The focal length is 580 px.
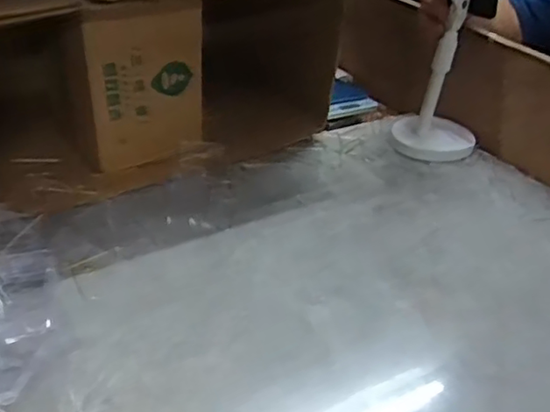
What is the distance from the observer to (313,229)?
68.4 cm

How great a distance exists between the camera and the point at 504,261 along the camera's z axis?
0.660 meters

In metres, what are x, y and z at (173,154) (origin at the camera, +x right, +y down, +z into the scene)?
(-0.134, -0.065, 0.778)

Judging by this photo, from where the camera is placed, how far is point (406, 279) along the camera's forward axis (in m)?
0.613

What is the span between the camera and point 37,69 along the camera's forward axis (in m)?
0.856

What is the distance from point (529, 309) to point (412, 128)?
395mm

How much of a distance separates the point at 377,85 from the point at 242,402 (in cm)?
83.9

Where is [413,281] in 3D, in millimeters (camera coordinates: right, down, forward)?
(144, 81, 612)

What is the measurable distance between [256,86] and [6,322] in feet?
1.659

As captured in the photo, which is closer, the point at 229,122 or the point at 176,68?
the point at 176,68

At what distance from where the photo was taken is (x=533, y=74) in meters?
0.859

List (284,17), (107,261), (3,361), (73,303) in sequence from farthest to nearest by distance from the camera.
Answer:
(284,17), (107,261), (73,303), (3,361)

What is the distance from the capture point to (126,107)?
72.0 cm

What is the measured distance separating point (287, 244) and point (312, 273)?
5.6 cm

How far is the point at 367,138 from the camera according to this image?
918mm

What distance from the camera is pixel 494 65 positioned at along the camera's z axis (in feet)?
2.992

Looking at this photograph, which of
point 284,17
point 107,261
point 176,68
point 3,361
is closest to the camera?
point 3,361

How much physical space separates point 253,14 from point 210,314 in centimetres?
45.5

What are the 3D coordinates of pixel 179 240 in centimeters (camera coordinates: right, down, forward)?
(-10.6, 3.9, 63.8)

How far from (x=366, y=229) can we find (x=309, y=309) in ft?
0.564

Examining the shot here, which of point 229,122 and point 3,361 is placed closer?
point 3,361

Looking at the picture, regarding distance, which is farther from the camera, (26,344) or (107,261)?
(107,261)

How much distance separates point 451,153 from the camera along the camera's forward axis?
0.880 m
